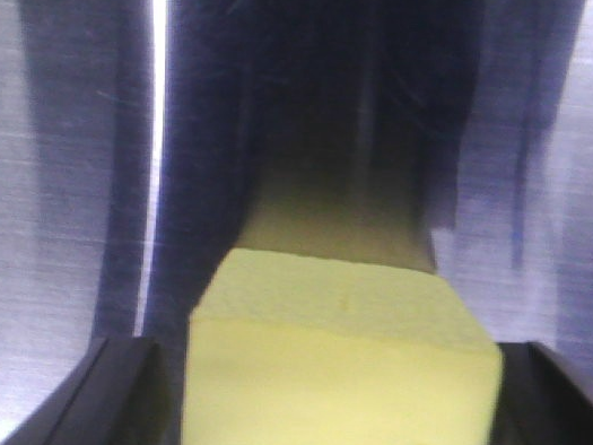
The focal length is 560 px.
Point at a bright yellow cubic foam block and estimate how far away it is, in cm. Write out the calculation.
Location: (343, 378)
Opposite edges: (186, 383), (494, 405)
Size in pixels = √((494 - 186)² + (405 - 383)²) = 309 px
True size ≈ 5.4 cm
Depth = focal length × true size / size in pixels = 560 × 5.4 / 309 = 9.8 cm
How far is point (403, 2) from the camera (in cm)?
14.1
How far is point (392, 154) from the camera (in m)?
0.150
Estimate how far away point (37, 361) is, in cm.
16.7
